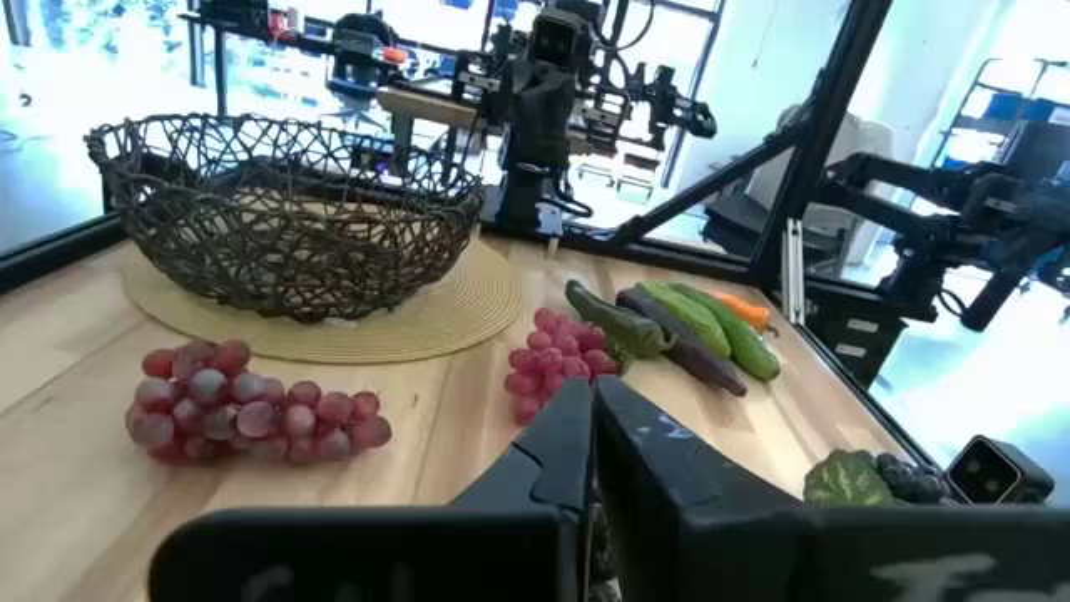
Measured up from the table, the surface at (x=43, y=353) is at 0.0 cm.
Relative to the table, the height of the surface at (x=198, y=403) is 3.8 cm.
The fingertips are 17.5 cm off the table.
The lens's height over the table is 23.6 cm.
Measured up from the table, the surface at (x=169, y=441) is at 2.1 cm.
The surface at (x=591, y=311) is 1.6 cm above the table.
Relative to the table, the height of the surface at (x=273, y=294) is 3.6 cm.
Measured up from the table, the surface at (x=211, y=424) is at 2.9 cm.
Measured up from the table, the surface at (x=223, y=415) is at 3.3 cm.
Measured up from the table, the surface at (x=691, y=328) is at 2.5 cm.
